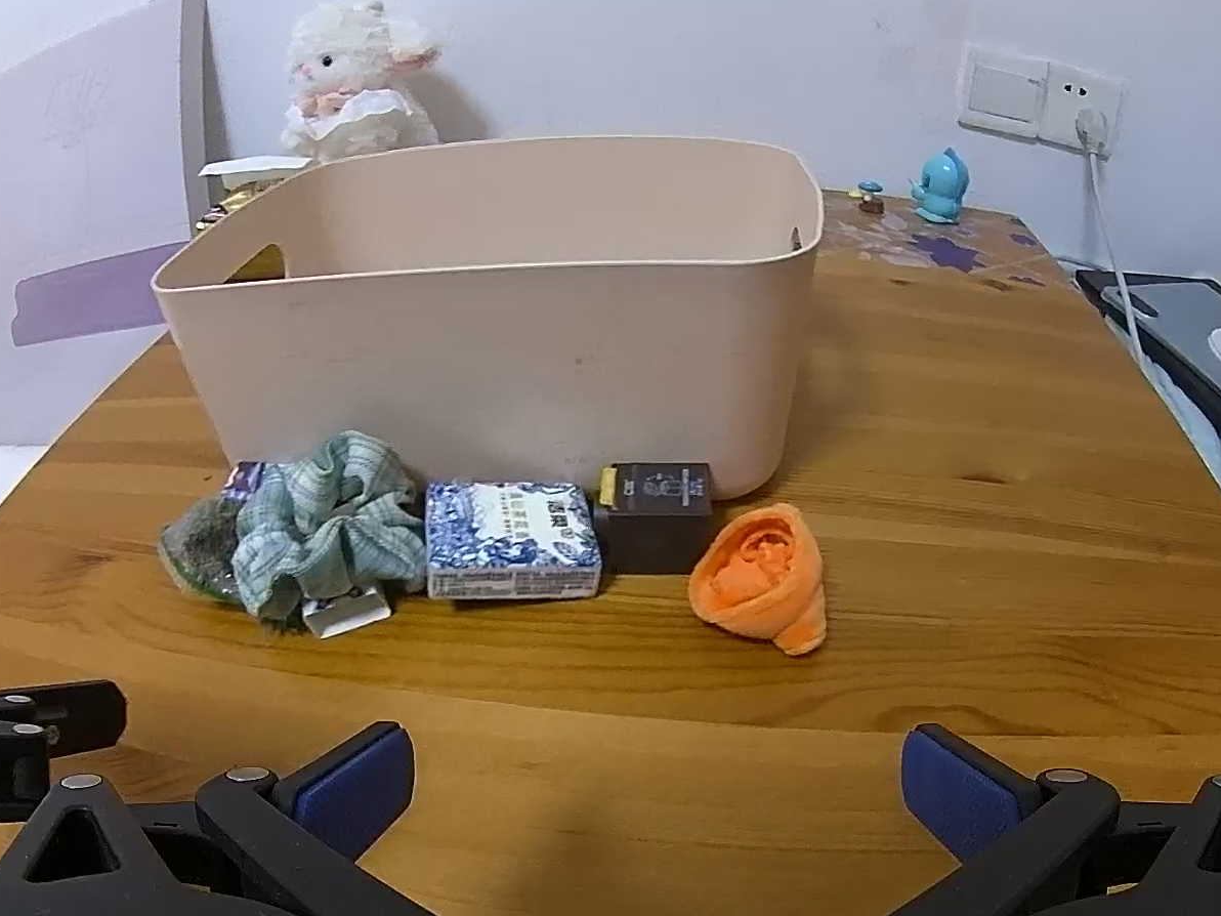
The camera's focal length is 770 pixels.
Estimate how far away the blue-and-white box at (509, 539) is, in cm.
29.2
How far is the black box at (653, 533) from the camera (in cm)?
30.1
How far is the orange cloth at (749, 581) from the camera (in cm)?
28.9
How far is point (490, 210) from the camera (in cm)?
41.6
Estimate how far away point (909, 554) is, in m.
0.31
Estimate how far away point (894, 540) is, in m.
0.32
